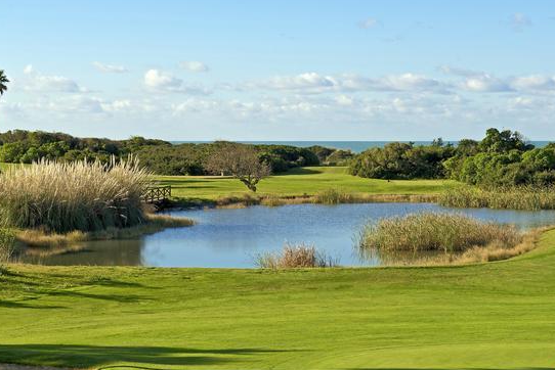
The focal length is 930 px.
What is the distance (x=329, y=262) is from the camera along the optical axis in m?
36.8

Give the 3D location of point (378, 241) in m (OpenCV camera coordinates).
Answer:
(4.52, 2.55, 41.29)

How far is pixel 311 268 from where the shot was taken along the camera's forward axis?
30.1 m

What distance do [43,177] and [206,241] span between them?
28.4 ft

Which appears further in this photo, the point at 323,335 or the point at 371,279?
the point at 371,279

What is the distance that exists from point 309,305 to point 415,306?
8.51 ft

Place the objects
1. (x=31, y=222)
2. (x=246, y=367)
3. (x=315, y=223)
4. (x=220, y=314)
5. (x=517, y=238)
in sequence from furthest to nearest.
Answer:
(x=315, y=223) > (x=31, y=222) > (x=517, y=238) > (x=220, y=314) > (x=246, y=367)

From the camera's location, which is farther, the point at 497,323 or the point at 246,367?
the point at 497,323

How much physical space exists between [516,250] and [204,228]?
76.3 feet

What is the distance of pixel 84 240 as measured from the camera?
45999 millimetres

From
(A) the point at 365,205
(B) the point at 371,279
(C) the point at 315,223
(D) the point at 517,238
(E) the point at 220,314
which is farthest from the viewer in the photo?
(A) the point at 365,205

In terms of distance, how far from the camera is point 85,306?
23.7m

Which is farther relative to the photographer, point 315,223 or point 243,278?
point 315,223

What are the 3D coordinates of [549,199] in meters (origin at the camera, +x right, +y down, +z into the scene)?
(19.09, 1.01, 63.89)

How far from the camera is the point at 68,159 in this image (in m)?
80.2

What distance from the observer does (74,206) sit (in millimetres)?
47713

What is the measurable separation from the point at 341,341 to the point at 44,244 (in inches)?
1137

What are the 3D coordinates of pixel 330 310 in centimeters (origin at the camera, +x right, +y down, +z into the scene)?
(121, 289, 2118)

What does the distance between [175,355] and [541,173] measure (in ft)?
216

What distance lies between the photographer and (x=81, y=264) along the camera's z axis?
38.0 metres

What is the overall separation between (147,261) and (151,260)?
0.41 m

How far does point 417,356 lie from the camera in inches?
549

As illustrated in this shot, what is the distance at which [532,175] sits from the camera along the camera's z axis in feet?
252
